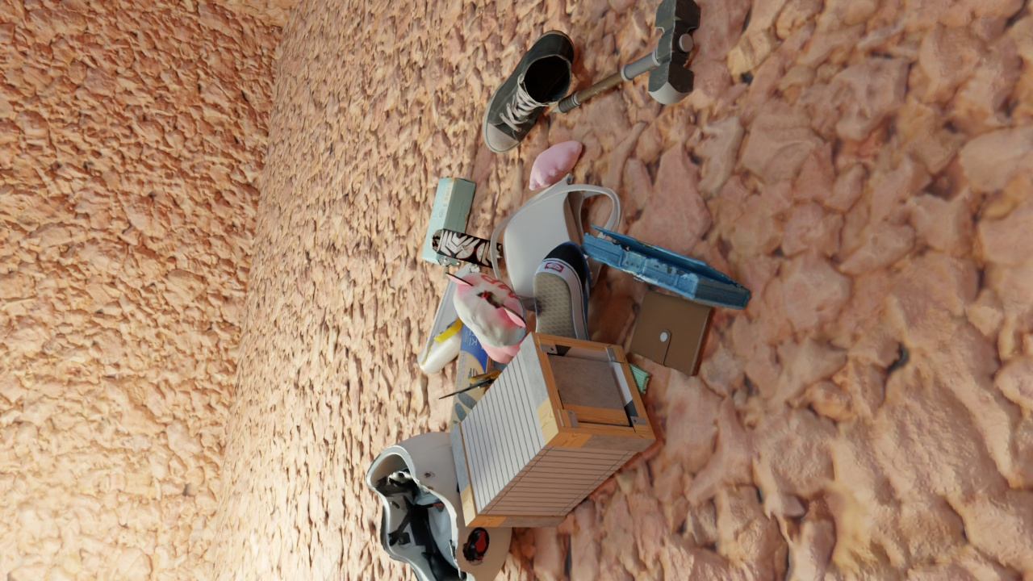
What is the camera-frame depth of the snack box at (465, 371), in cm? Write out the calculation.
Opposite edges: (465, 326), (451, 426)
True span across the line of sight ≈ 17.1 cm
Span in pixels = √((465 - 451)² + (426 - 326)²) = 101 px
Focal length ≈ 740 px
Distance from the camera = focal length × true span / span in pixels = 740 × 17.1 / 101 = 125.3 cm
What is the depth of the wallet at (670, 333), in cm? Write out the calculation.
Opposite edges: (680, 296), (661, 365)
True span across the line of sight ≈ 8.9 cm
Span in pixels = √((680 - 661)² + (365 - 296)²) = 72 px
Distance from the camera = focal length × true span / span in pixels = 740 × 8.9 / 72 = 91.5 cm
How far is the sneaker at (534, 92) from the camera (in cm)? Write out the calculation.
Opposite edges: (573, 45), (484, 142)
True span across the line of sight ≈ 22.2 cm
Span in pixels = √((573 - 484)² + (142 - 45)²) = 132 px
Distance from the camera = focal length × true span / span in pixels = 740 × 22.2 / 132 = 124.5 cm
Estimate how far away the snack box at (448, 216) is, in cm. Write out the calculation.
Opposite edges: (458, 177), (437, 264)
True span across the line of sight ≈ 18.0 cm
Span in pixels = √((458 - 437)² + (264 - 177)²) = 89 px
Distance from the camera = focal length × true span / span in pixels = 740 × 18.0 / 89 = 149.7 cm
